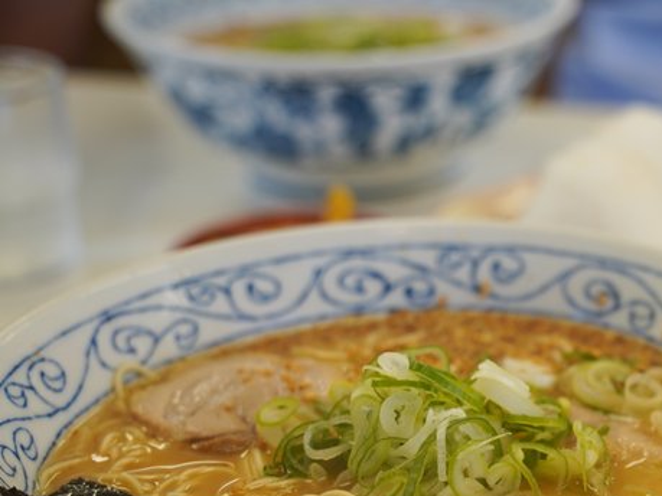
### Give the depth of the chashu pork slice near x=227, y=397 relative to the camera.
51.5 cm.

